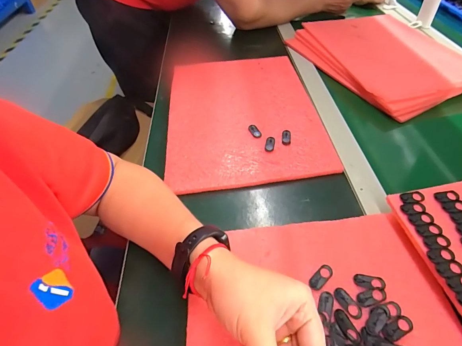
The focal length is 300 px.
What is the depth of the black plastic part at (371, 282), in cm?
31.6
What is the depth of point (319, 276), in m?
0.320
